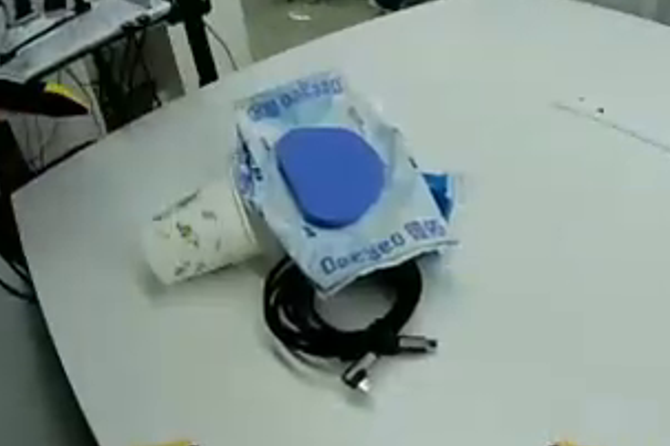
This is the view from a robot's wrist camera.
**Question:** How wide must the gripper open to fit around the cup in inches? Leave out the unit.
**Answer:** 2.2

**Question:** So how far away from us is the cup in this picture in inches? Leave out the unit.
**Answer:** 12.5

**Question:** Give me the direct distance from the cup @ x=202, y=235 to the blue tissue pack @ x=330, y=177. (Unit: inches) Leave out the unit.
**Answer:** 4.1

